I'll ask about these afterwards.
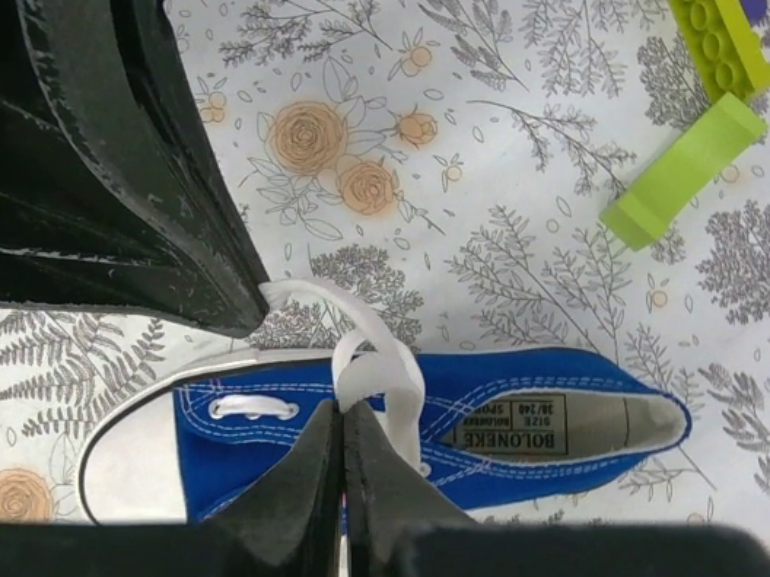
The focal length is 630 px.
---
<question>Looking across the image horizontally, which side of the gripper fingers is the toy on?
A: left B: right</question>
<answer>B</answer>
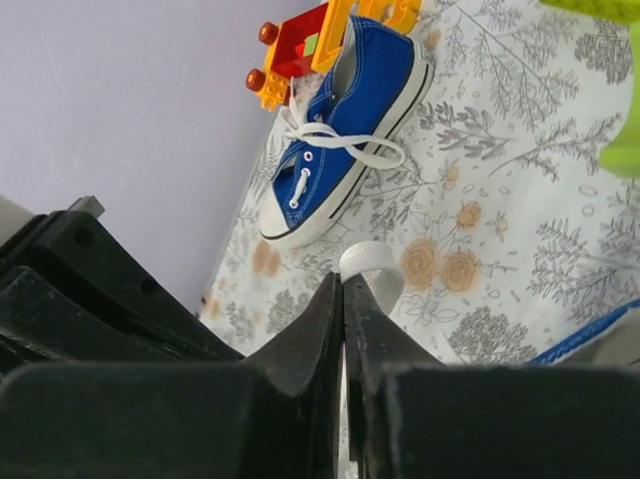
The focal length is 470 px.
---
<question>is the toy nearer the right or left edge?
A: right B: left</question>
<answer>A</answer>
